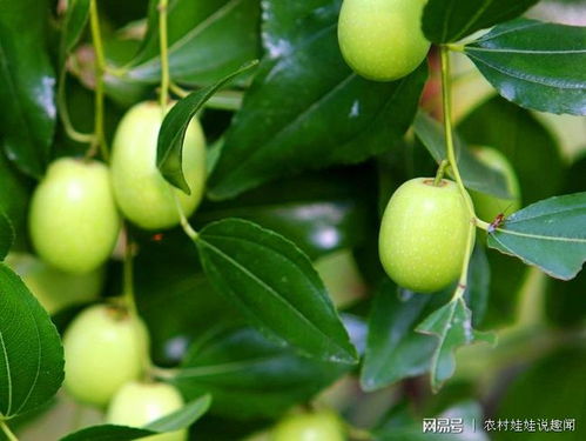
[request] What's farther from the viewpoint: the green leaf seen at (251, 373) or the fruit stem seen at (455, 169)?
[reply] The green leaf
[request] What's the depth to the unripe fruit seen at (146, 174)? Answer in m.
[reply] Approx. 0.367 meters
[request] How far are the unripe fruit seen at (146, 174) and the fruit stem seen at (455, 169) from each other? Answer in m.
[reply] Approx. 0.074 meters
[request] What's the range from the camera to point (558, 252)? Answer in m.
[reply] Approx. 0.323 meters
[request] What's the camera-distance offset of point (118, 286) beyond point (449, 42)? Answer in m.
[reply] Approx. 0.089 meters
